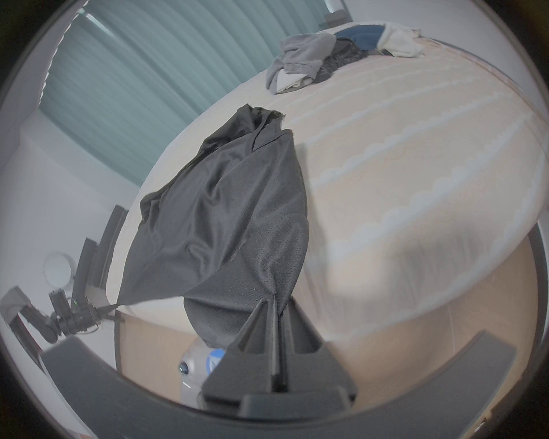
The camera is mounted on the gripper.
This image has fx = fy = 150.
Distance of the point at (238, 225) from camera < 12 centimeters? no
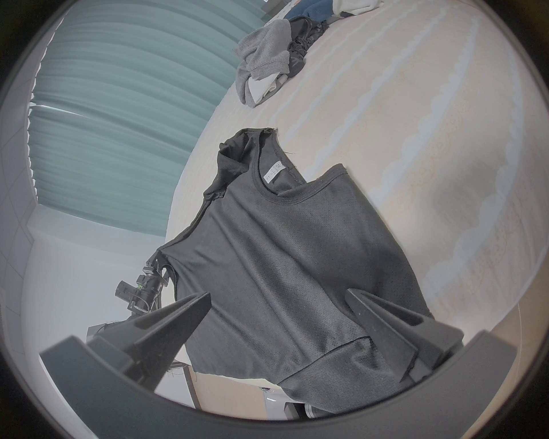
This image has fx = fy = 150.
Distance of the point at (176, 170) from camera < 300 centimeters? yes
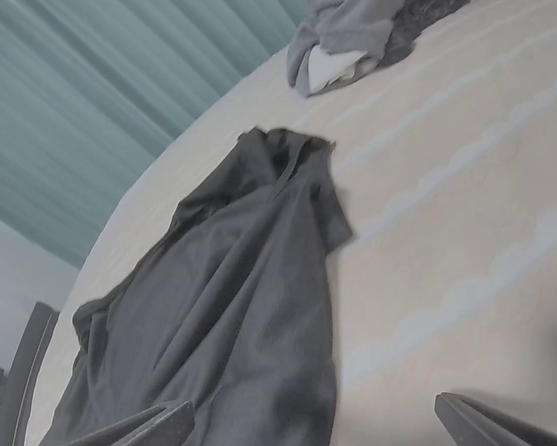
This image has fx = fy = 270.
Distance of the point at (369, 334) from camera < 20 centimeters? yes
